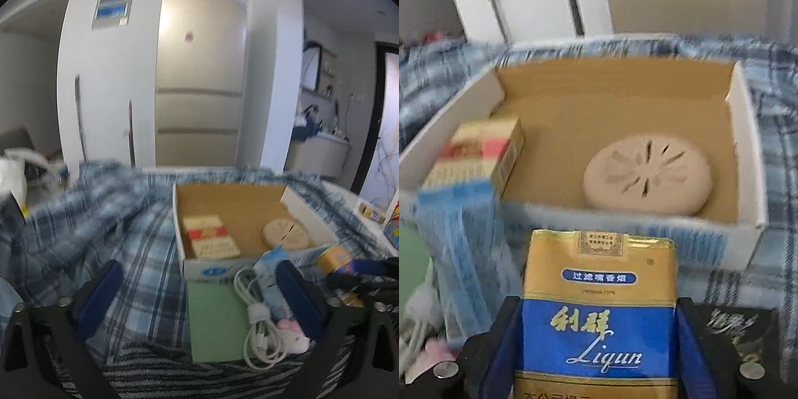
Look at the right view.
(1) Tell me whether the red-and-cream pack at pixel (485, 157) is closer to the camera than the cardboard box at pixel (749, 157).
Solution: no
(2) Tell me whether the point at (445, 187) is closer to the camera than the round beige disc at pixel (647, 179).
Solution: yes
(3) Tell me whether the point at (402, 29) is closer to the camera than the point at (448, 170).
Solution: no
(4) Tell me whether the point at (723, 195) is closer to the camera than the point at (407, 91).
Solution: yes
(5) what is distance between the round beige disc at pixel (647, 179) and the cardboard box at pixel (749, 157)
Answer in a sentence.
Solution: It comes to 64 mm.
(6) Find the depth of the point at (408, 208). Answer in a sentence.
Solution: The camera is 212 mm from the point at (408, 208).
(7) Give me the depth of the point at (623, 142). Tell me briefly.
Solution: Roughly 240 mm from the viewpoint.
(8) The red-and-cream pack at pixel (485, 157) is how far from the point at (402, 29)? Tell me briefly.
Solution: Roughly 3135 mm in a straight line.
